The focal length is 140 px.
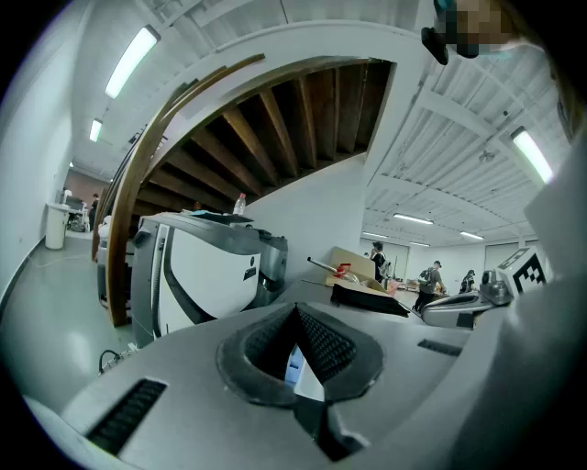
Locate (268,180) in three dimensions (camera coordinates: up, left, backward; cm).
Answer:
(67.0, 31.2, -160.2)

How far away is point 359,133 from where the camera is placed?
1.39 metres

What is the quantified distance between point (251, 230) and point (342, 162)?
5.319 feet

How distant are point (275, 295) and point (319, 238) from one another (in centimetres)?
84.2

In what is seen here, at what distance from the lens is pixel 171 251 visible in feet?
1.48

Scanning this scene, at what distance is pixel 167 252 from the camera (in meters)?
0.45

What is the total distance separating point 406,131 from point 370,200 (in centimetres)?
217.1

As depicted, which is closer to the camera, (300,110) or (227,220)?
(227,220)

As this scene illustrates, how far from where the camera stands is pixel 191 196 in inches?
48.20

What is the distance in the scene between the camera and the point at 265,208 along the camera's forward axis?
5.825 feet

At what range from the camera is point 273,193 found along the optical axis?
1.78 meters

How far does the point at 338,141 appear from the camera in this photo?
4.793 ft

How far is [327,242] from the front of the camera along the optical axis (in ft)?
5.46

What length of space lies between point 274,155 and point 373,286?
5.693ft

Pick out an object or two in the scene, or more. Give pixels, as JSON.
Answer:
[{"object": "drawer", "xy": [295, 367]}]

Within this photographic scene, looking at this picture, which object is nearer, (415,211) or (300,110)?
(300,110)

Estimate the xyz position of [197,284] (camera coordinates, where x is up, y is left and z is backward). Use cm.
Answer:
(-18.8, 37.0, -45.3)

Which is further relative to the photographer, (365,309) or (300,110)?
(300,110)
